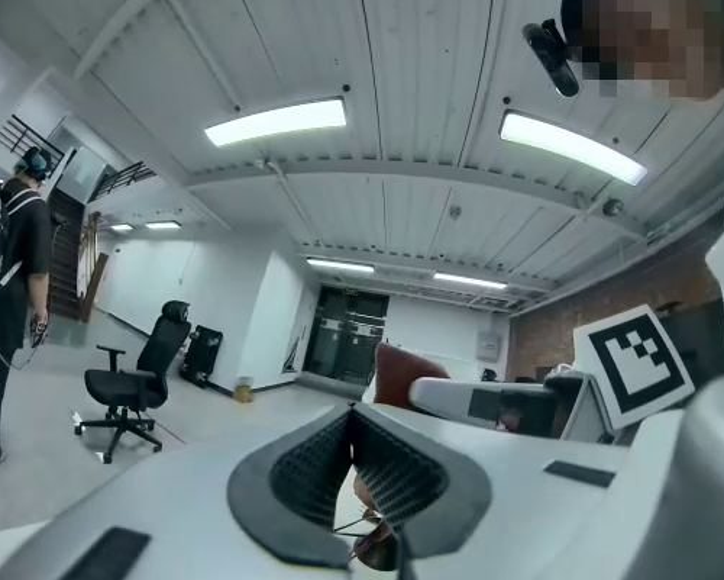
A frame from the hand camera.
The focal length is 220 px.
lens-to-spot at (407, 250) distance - 3.65 meters
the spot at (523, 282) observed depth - 3.44 meters
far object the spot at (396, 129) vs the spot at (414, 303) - the spot at (414, 303)
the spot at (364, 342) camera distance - 5.00 meters
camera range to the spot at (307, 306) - 4.94 meters
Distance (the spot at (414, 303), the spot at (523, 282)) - 2.39 meters
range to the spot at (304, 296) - 4.73 meters
